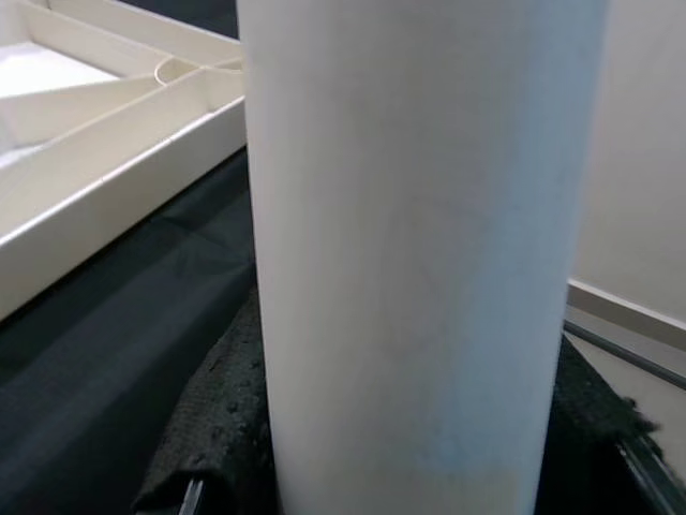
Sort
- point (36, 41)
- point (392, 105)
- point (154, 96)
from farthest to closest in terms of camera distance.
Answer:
point (36, 41) → point (154, 96) → point (392, 105)

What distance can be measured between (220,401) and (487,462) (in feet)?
0.12

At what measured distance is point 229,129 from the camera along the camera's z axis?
0.770ft

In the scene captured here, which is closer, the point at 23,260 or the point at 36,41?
the point at 23,260

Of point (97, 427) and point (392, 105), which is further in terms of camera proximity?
point (97, 427)

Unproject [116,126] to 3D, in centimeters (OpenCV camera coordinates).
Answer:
(-11.8, -6.7, 22.1)

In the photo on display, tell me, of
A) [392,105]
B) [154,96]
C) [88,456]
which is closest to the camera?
[392,105]

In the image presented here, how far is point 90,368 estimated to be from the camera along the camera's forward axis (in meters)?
0.16

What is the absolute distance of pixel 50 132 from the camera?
0.819 ft

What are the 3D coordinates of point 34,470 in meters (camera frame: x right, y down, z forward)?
(-0.100, 0.068, 0.139)

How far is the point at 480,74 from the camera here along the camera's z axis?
4.7cm

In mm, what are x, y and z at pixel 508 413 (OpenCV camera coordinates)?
(21, 20, 56)

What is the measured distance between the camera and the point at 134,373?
162mm

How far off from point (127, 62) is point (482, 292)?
1.174 ft

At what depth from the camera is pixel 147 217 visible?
0.21 metres

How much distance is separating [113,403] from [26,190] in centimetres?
10.4

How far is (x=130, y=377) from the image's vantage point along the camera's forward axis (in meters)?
0.16

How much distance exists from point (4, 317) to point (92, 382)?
39mm

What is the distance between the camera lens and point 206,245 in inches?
8.16

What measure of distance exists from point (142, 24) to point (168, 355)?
11.88 inches

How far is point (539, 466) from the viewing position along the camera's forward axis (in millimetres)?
63

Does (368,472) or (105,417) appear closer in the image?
(368,472)

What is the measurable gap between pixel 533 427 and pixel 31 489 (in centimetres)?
15.4
